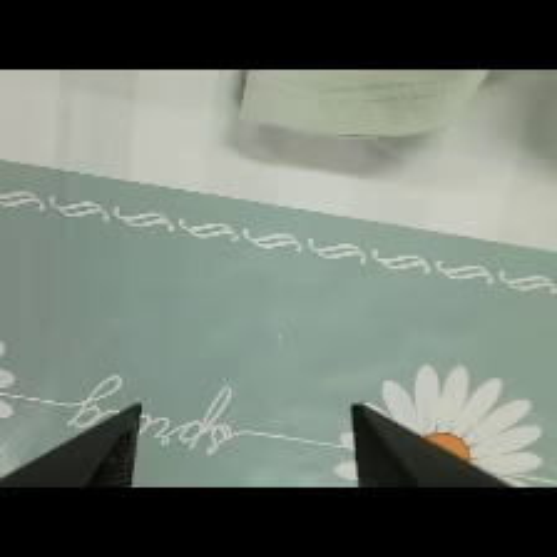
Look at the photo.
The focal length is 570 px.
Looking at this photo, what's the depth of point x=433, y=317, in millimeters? I'd say 323 mm.
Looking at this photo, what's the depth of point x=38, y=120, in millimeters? I'd say 294 mm.
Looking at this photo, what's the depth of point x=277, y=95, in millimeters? I'd say 293 mm.
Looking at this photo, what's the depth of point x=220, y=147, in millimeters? I'd say 299 mm.
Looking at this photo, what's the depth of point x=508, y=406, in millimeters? I'd say 338 mm.
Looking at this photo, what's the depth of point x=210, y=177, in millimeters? I'd say 302 mm.
